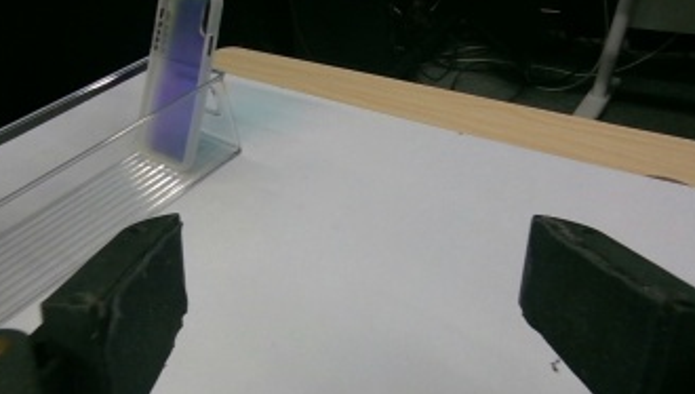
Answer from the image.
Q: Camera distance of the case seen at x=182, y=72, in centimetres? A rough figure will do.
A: 37
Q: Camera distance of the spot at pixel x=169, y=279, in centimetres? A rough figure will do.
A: 8
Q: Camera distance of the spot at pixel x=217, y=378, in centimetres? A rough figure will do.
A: 23
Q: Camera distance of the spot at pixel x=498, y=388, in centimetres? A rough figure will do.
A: 22
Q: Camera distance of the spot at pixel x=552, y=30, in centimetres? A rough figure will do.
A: 179
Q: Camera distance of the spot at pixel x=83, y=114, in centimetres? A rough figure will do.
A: 47
